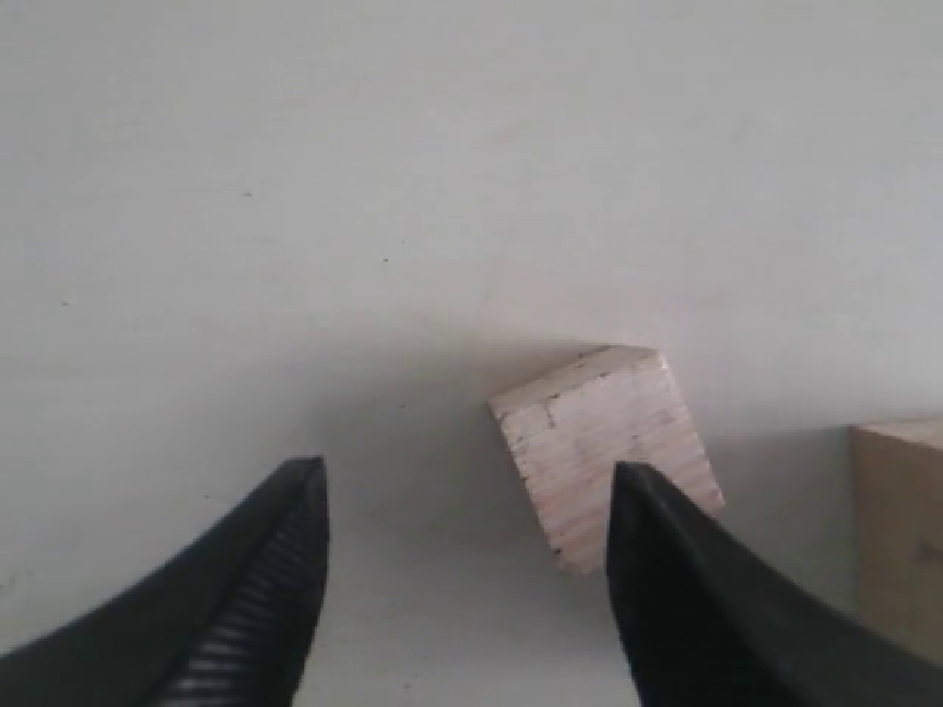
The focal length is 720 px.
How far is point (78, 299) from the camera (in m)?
0.24
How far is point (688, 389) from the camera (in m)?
0.25
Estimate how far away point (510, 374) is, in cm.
24.9
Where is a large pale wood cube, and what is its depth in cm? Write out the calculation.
Position in the image: (610, 408)
Edge pixels: (527, 490), (690, 417)
Apparent size = √((690 - 527)² + (490 - 417)²) = 179 px
Real size ≈ 5.0 cm
Distance = focal length · real size / apparent size = 720 · 5.0 / 179 = 20.1 cm
